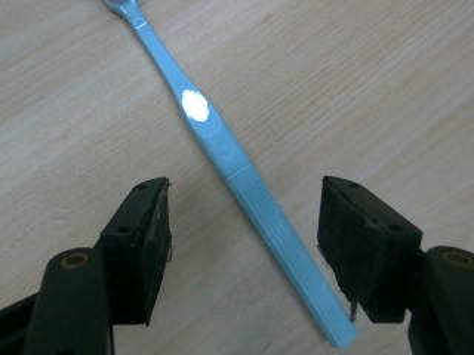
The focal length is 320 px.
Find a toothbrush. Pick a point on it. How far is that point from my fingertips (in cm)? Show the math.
Where the fingertips would meet: at (246, 198), depth ~ 11.4 cm
Toothbrush: at (227, 154), depth ~ 12.7 cm
Forward = object depth - fingertip depth = 12.7 - 11.4 = 1.3 cm
Right of the fingertips ~ -0.6 cm
Down from the fingertips ~ -1.7 cm
Straight-line distance = sqrt(forward**2 + right**2 + down**2) = sqrt(1.3**2 + (-0.6)**2 + (-1.7)**2) = 2.2 cm
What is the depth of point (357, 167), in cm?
14.0
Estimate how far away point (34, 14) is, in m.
0.116
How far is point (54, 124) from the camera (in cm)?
11.8
